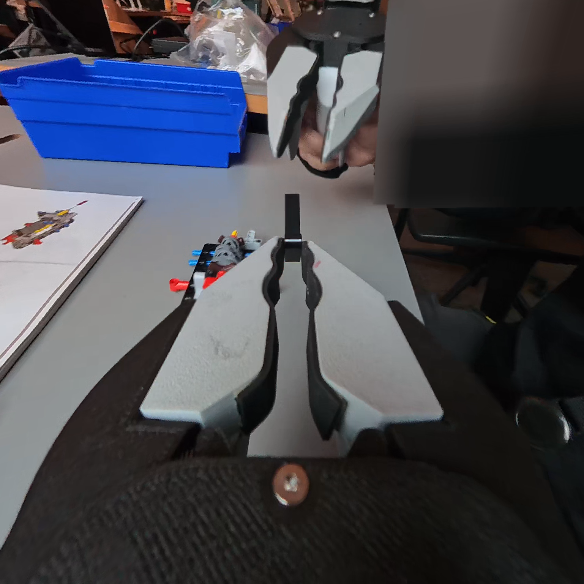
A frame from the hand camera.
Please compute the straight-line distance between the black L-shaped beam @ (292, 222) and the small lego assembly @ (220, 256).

about 0.117 meters

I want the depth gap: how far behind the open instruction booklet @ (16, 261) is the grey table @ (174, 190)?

about 0.126 meters

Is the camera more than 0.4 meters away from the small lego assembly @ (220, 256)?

nope

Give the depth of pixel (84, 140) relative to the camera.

about 0.409 meters

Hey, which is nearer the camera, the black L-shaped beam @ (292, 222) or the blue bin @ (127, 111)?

the black L-shaped beam

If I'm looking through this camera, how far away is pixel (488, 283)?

about 0.456 meters

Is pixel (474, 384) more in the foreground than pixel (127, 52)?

yep

